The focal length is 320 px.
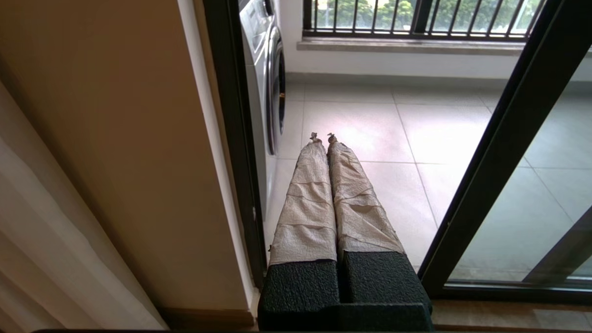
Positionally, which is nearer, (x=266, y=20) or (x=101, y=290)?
(x=101, y=290)

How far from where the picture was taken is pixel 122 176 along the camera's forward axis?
687 mm

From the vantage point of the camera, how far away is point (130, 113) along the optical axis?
56.9cm

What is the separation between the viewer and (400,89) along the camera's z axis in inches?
85.71

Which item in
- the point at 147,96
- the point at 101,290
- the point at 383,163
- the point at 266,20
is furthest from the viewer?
the point at 383,163

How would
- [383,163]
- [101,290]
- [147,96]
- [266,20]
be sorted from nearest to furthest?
[147,96] < [101,290] < [266,20] < [383,163]

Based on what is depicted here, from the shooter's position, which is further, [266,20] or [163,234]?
[266,20]

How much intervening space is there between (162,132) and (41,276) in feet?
1.46

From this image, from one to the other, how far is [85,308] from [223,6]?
0.77 m

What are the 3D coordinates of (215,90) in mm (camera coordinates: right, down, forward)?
(-155, -148, 617)

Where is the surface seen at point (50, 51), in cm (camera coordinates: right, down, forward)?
(-39.0, -18.3, 50.3)

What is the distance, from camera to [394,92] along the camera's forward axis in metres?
2.15

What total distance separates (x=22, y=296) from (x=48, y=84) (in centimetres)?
47.0

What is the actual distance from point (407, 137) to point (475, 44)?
95.5 cm

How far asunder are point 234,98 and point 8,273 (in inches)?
22.77

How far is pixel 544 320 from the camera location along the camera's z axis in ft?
3.40

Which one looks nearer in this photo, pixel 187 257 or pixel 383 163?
pixel 187 257

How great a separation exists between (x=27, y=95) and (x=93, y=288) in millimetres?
475

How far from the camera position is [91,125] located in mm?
599

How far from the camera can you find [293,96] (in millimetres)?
2140

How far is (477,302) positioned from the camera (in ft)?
3.55

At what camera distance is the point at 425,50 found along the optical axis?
2.15 m

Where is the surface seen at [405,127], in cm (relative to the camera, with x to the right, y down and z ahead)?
(65.2, -23.6, 189.9)
